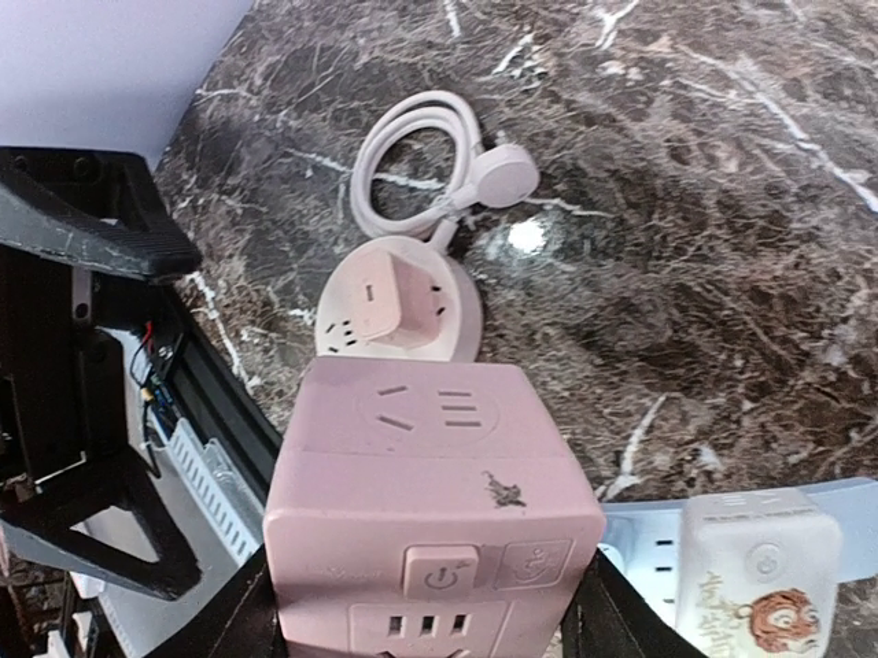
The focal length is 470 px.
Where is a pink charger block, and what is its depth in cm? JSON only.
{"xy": [434, 520], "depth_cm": 7.0}
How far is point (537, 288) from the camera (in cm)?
25.0
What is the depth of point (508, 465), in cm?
8.3
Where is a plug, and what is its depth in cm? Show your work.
Location: (391, 309)
Endpoints: (384, 250), (399, 345)
Size in pixels = √((399 - 384)² + (345 - 250)²) = 96 px
Real size ≈ 4.5 cm
Distance from the camera = focal length · real size / size in pixels = 470 · 4.5 / 96 = 22.0 cm
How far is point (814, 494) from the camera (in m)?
0.14
